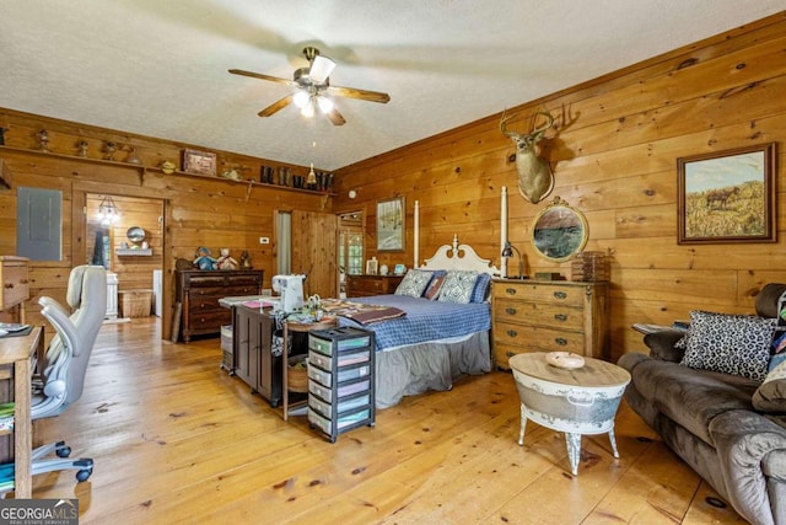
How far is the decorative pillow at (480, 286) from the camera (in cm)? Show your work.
Opposite edges: (485, 272), (477, 303)
True size ≈ 33.2 cm
Apparent size = √((485 − 477)² + (303 − 272)²) = 32 px
Focal length ≈ 370 px
Depth = focal length × true size ÷ apparent size = 370 × 33.2 ÷ 32 = 383.9 cm
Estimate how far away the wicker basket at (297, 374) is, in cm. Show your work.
Opposite edges: (297, 355), (298, 393)
True size ≈ 27.4 cm
Apparent size = √((298 − 297)² + (393 − 355)²) = 38 px
Depth = focal length × true size ÷ apparent size = 370 × 27.4 ÷ 38 = 266.8 cm
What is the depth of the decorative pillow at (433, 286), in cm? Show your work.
Opposite edges: (439, 275), (428, 300)
True size ≈ 31.5 cm
Apparent size = √((439 − 428)² + (300 − 275)²) = 27 px
Depth = focal length × true size ÷ apparent size = 370 × 31.5 ÷ 27 = 431.7 cm
